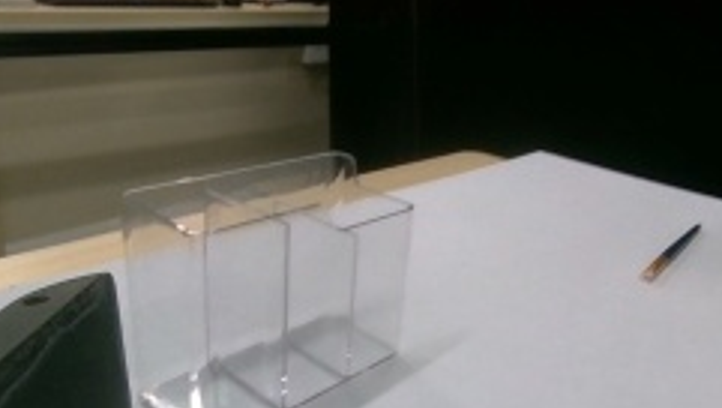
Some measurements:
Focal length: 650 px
The distance from the camera to the spot at pixel 438,382 comes out to 33 centimeters.
The camera sees the spot at pixel 61,82 at a depth of 149 centimeters.
The distance from the camera to the spot at pixel 250,364 is 27 centimeters.
From the lens, the spot at pixel 609,127 is about 145 centimeters away.
Measured from the camera, the spot at pixel 295,31 is 143 centimeters away.
Along the depth axis, the spot at pixel 1,268 lies beyond the spot at pixel 262,388 by 18 centimeters.
As the crow flies, the spot at pixel 250,364 to the spot at pixel 295,31 is 124 centimeters.
Taking depth into account, the spot at pixel 262,388 and the spot at pixel 1,268 are 28 centimeters apart.
